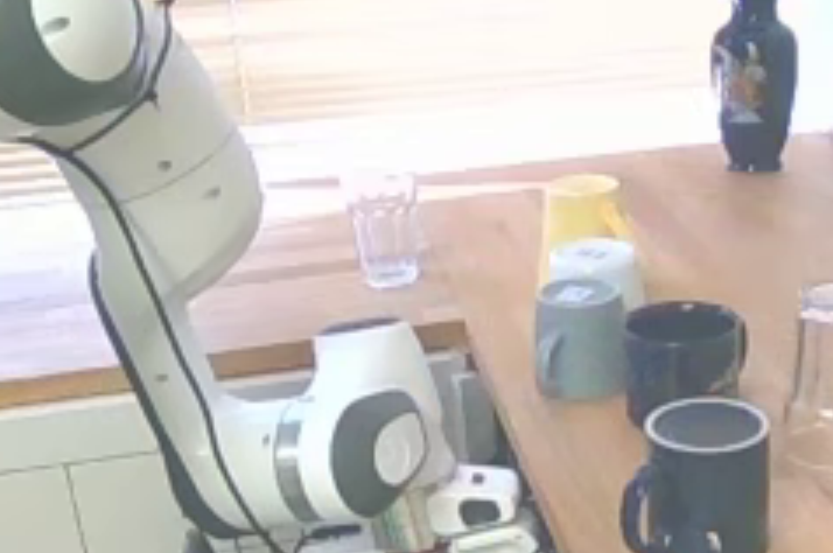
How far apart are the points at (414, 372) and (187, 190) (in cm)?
28.9
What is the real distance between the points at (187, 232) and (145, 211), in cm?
2.7
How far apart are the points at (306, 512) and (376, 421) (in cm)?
8.3
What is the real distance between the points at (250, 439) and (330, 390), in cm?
6.6
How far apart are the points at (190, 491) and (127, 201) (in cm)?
24.2
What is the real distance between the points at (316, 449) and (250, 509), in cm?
6.9
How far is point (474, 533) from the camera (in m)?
1.072
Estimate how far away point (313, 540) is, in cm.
111.1
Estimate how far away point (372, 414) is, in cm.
95.5
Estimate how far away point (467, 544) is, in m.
1.082
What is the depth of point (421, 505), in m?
1.056
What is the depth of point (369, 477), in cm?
94.6
